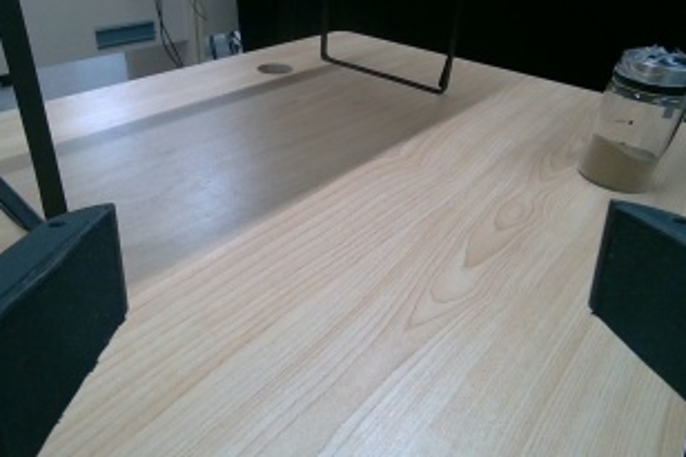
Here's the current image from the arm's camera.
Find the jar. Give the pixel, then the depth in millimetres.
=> x=642, y=117, 371 millimeters
